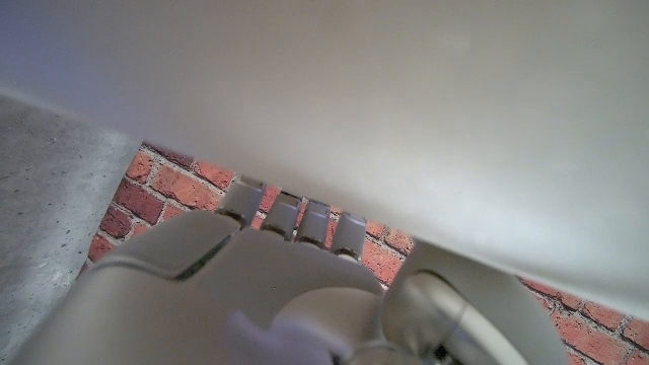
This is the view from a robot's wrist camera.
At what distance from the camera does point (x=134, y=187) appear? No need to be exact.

The camera is 49 cm from point (x=134, y=187).

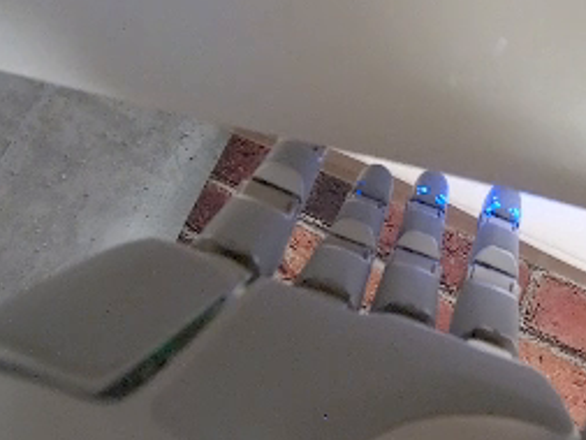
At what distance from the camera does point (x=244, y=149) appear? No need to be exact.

The camera is 71 cm from point (x=244, y=149).

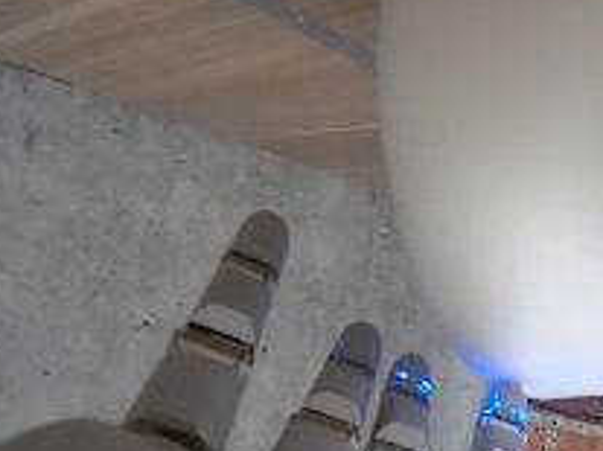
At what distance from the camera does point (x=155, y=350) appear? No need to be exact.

The camera is 51 cm from point (x=155, y=350).

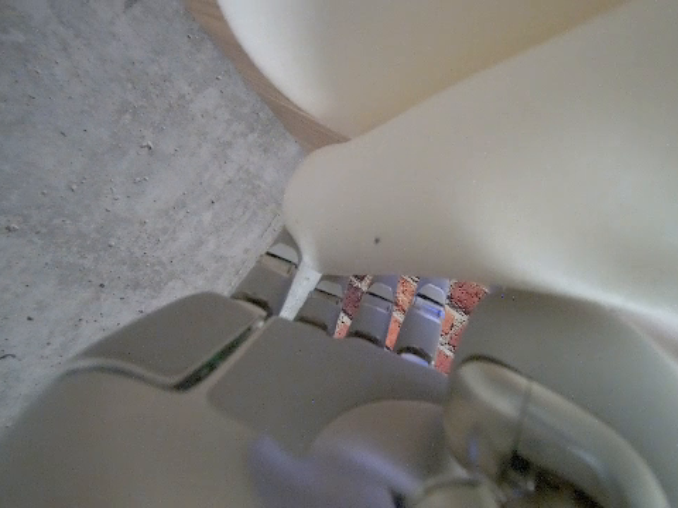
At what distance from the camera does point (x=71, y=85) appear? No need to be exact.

The camera is 34 cm from point (x=71, y=85).

